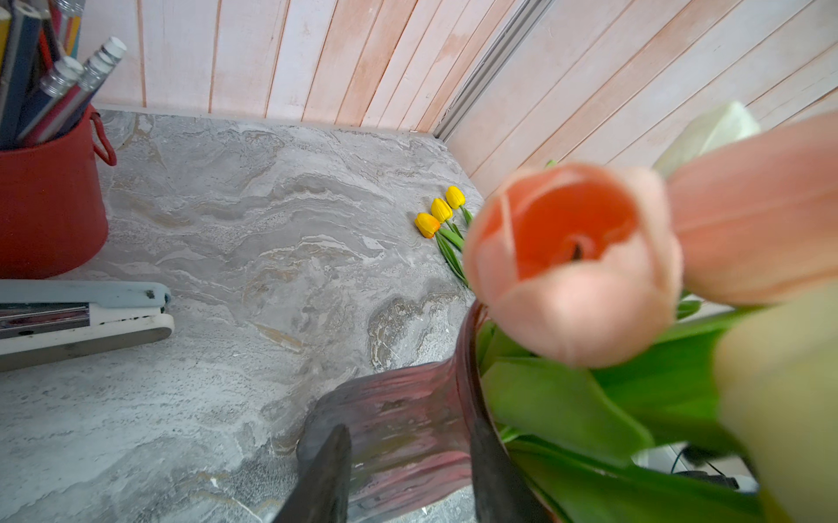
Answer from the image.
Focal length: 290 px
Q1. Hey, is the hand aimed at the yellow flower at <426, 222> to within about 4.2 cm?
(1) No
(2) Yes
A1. (1)

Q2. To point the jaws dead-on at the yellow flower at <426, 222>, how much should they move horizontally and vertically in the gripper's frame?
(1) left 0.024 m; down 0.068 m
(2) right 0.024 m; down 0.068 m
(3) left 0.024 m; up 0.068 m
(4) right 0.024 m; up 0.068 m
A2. (2)

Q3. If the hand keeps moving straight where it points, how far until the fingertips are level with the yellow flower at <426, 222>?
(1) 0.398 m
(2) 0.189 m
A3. (1)

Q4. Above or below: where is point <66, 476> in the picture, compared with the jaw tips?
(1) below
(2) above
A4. (1)

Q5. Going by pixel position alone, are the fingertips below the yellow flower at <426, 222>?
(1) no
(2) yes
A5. (2)

